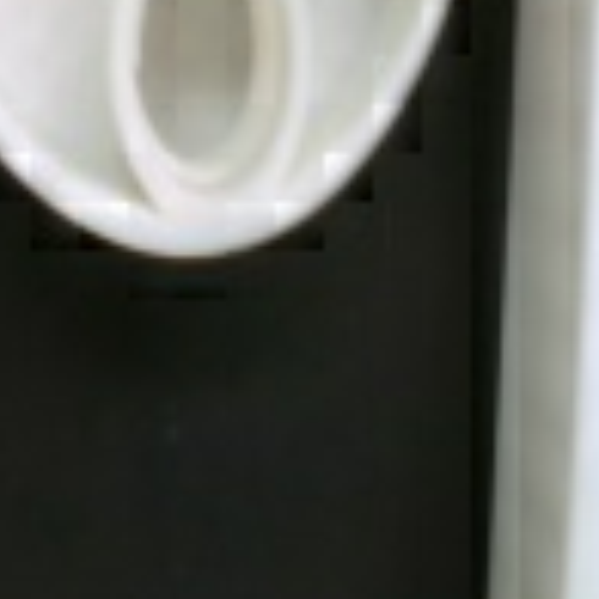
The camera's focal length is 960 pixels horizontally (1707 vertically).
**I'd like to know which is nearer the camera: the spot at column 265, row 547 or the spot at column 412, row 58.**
spot at column 412, row 58

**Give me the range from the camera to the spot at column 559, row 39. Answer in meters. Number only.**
0.179

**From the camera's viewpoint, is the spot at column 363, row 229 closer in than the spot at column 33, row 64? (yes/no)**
no

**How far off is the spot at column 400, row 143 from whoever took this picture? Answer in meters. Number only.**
0.191

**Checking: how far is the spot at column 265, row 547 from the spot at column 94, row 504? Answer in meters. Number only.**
0.034

